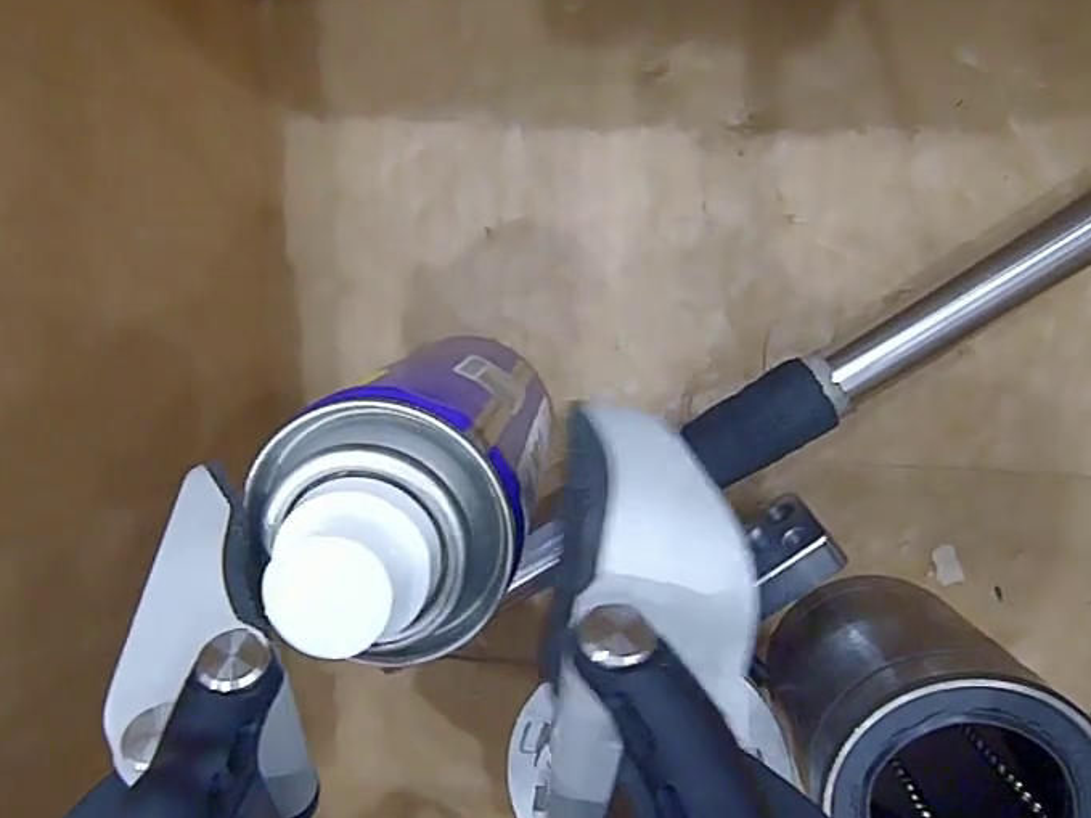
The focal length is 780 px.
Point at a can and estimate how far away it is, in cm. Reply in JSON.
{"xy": [389, 503], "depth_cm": 10.2}
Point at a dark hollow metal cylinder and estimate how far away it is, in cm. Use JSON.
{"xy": [854, 675], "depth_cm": 15.2}
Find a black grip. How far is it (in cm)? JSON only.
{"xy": [775, 415], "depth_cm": 18.0}
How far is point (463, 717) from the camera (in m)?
0.22
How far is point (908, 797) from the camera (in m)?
0.15
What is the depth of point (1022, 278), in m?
0.17
